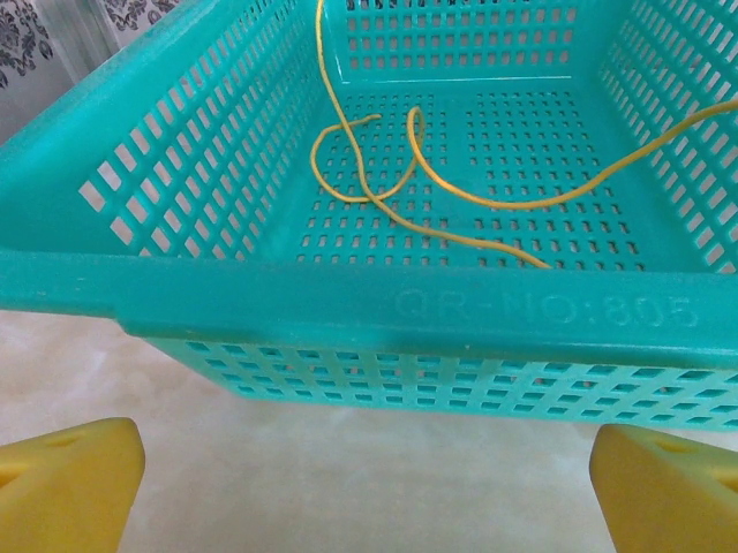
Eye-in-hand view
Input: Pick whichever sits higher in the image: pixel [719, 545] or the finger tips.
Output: the finger tips
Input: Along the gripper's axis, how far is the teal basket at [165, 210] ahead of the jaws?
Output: about 8.9 cm
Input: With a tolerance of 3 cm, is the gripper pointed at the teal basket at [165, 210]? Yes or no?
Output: no
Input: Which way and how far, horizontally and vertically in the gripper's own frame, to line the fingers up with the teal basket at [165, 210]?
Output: left: 7.3 cm and up: 2.3 cm
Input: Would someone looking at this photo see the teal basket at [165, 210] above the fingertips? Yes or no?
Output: yes
